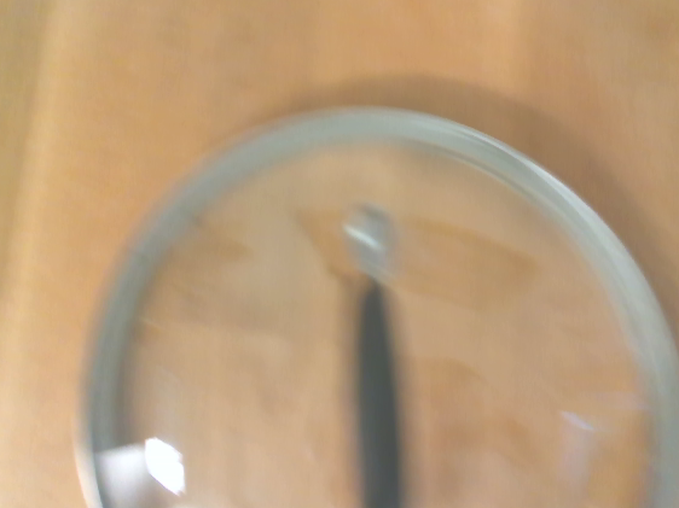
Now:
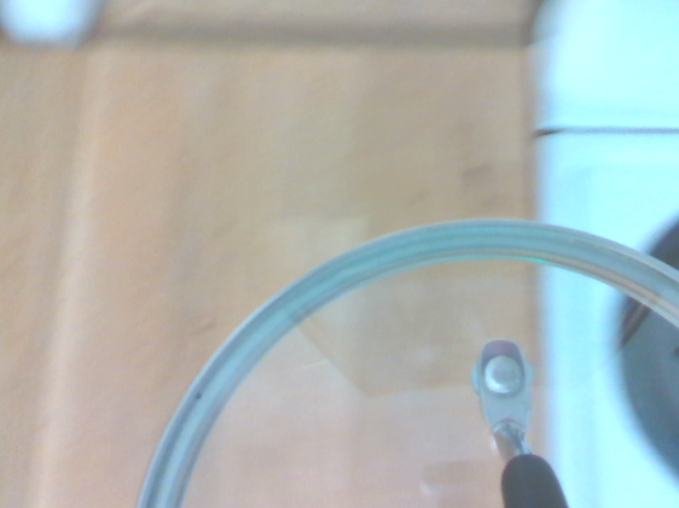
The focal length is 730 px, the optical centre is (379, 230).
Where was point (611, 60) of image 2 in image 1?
out of view
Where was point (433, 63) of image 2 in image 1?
out of view
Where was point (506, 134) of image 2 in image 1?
out of view
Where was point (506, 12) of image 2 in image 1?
out of view
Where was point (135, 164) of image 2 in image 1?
out of view
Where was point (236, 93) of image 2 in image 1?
out of view
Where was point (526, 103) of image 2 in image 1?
out of view
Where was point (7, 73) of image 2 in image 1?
out of view
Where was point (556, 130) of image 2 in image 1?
out of view
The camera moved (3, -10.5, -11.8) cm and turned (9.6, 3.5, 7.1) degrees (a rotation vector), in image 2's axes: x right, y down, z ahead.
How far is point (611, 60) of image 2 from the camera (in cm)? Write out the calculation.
In image 1: out of view, so can't triangulate
Estimated depth ≈ 44.2 cm
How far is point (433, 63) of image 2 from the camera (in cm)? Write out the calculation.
In image 1: out of view, so can't triangulate
Estimated depth ≈ 45.8 cm
